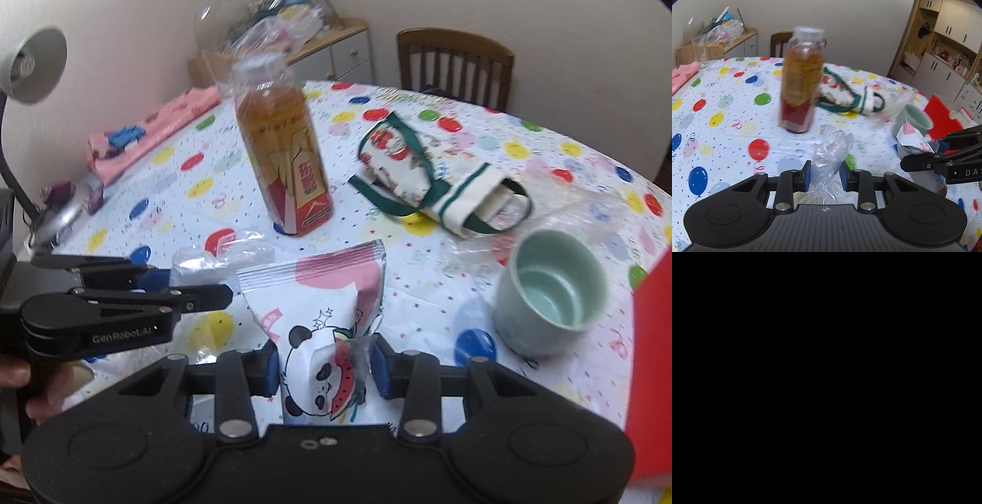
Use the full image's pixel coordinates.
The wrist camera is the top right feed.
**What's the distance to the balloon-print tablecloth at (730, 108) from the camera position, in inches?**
11.2

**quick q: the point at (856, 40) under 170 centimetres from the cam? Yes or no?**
Yes.

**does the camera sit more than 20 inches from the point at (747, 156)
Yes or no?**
No.

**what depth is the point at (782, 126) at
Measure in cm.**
27.6

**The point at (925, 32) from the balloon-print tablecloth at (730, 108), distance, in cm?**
347.6

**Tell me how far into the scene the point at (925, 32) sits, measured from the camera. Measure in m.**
1.971

